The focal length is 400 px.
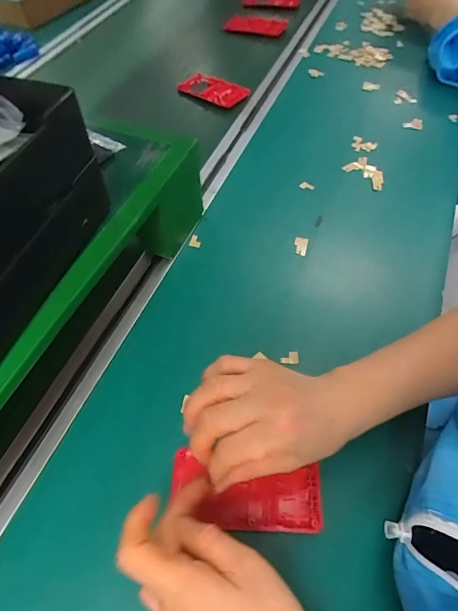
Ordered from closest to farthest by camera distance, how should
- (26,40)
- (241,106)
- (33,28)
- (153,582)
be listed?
1. (153,582)
2. (241,106)
3. (26,40)
4. (33,28)

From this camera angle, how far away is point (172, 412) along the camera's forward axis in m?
0.618

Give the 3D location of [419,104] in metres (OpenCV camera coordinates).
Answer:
(0.308, -0.325, 0.642)

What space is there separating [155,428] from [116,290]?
0.787ft

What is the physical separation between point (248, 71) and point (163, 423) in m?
0.884

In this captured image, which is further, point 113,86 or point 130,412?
point 113,86

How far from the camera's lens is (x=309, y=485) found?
1.071ft

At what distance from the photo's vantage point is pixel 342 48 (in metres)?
0.770

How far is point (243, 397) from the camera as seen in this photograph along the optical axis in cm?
26.5

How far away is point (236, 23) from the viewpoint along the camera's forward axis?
0.843m

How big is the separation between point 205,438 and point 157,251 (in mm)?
266

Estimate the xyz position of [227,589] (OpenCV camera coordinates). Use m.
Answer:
(-0.001, 0.152, 0.212)

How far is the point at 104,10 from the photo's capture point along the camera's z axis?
968 millimetres

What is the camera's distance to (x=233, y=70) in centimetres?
105.5

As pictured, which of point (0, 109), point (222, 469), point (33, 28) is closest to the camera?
point (222, 469)

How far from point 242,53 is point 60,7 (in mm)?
417

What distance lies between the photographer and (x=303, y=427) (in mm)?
253

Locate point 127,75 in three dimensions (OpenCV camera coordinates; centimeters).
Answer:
(-27.6, -62.8, 108.3)

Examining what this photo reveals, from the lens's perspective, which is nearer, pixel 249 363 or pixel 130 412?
pixel 249 363

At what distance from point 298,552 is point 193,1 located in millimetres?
1225

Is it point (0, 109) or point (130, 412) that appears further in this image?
point (130, 412)

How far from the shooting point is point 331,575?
31.8cm
